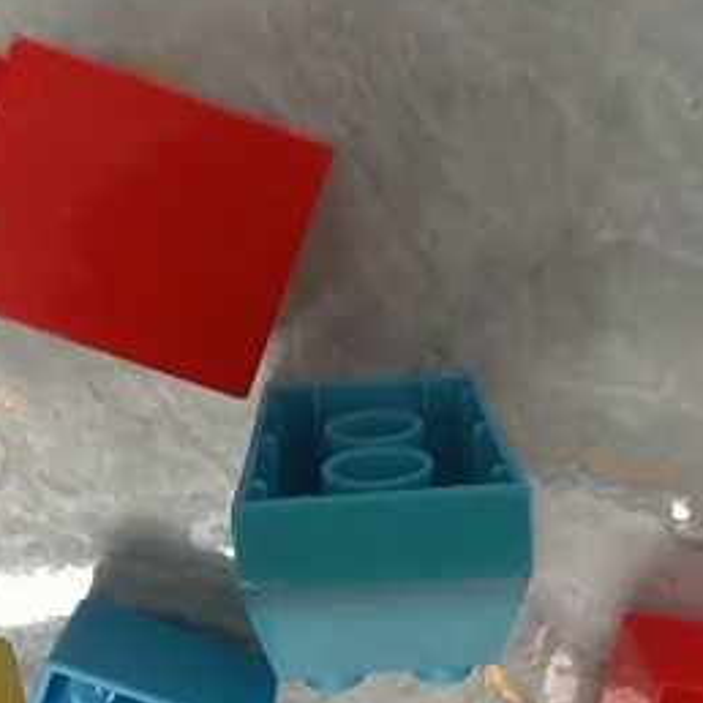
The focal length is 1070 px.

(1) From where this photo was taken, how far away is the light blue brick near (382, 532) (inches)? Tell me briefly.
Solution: Looks like 4.4in.
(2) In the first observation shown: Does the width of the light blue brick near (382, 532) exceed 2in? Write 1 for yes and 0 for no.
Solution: 0
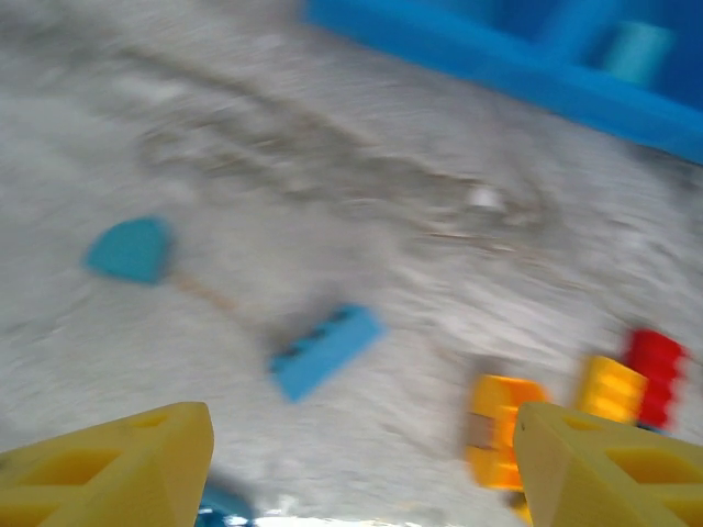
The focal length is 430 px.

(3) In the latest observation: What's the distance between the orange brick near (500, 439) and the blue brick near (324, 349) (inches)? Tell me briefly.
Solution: Estimated: 4.3in.
